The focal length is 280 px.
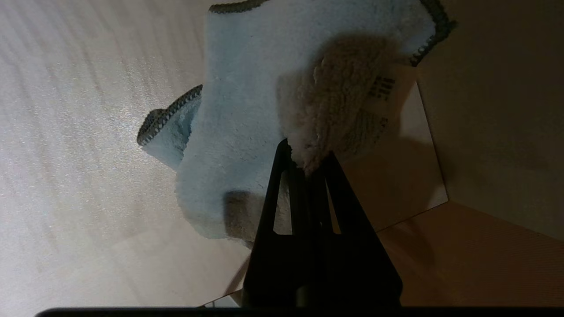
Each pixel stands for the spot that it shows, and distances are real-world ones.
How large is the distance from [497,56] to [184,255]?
239 millimetres

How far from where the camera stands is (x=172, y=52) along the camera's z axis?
20.4 cm

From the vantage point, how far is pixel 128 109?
20.4 cm

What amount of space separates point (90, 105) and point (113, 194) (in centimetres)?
6.5

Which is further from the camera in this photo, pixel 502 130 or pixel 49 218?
pixel 49 218

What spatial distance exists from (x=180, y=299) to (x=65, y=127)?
0.153m

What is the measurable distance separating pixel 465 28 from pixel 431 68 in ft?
0.133

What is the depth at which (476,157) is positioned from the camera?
0.192 m

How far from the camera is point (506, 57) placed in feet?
0.471

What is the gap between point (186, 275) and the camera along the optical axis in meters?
0.223

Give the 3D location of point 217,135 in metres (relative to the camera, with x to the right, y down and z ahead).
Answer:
(-0.037, -0.013, 0.159)

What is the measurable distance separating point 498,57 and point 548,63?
24 mm

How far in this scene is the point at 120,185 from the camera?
208mm

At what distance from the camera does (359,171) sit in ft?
0.757

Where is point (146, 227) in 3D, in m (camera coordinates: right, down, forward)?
(-0.103, 0.051, 0.215)

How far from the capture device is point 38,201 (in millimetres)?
202

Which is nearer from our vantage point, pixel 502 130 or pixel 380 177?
pixel 502 130

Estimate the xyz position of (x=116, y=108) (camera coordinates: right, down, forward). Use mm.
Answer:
(-119, -36, 203)

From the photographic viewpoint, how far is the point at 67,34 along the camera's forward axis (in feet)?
0.635

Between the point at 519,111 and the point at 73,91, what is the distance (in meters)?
0.275

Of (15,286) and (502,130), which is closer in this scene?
(502,130)
